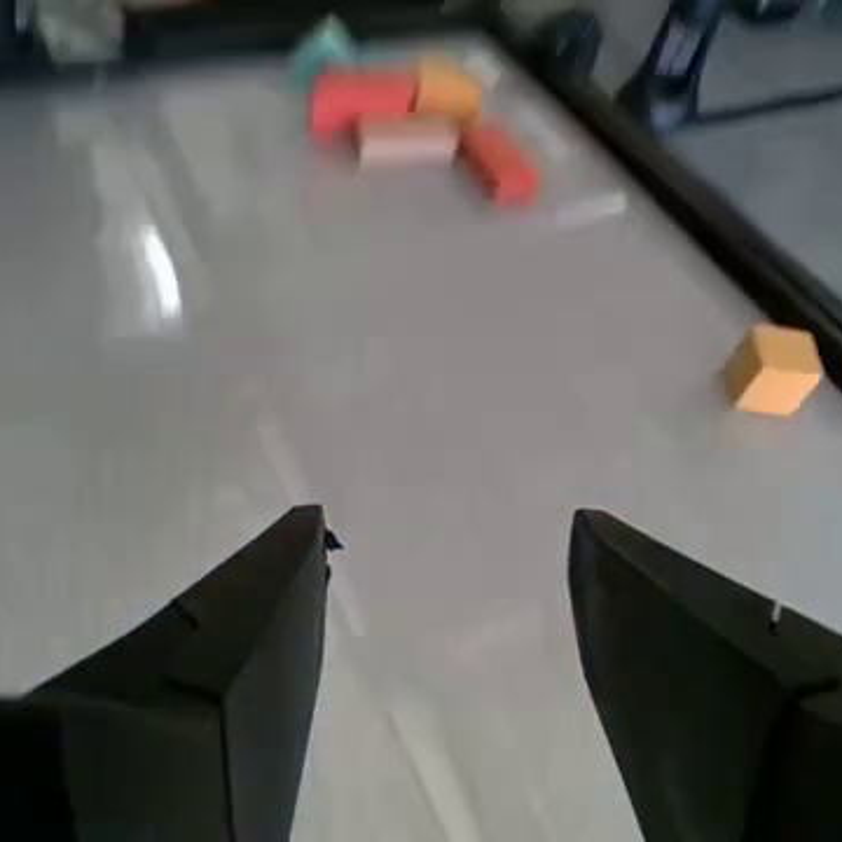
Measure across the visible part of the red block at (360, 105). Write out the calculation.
True size ≈ 6.6 cm
Endpoints: (312, 105), (412, 105)
Size in the image = 412 - 312 = 100 px
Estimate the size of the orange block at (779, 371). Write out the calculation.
True size ≈ 4.3 cm
Endpoints: (727, 362), (819, 378)
Size in the image = √((819 - 727)² + (378 - 362)²) = 93 px
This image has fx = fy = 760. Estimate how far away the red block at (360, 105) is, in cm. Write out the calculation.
Distance from the camera = focal length · true size / size in the image = 760 · 6.6 / 100 = 50.2 cm
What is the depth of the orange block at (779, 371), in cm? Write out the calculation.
Distance from the camera = focal length · true size / size in the image = 760 · 4.3 / 93 = 35.1 cm
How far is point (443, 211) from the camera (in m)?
0.47
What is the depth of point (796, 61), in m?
2.70
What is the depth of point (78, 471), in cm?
32.5
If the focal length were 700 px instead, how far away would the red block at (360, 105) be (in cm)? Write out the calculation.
Distance from the camera = focal length · true size / size in the image = 700 · 6.6 / 100 = 46.2 cm
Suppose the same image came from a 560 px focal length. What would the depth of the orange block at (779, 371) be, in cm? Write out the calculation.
Distance from the camera = focal length · true size / size in the image = 560 · 4.3 / 93 = 25.9 cm
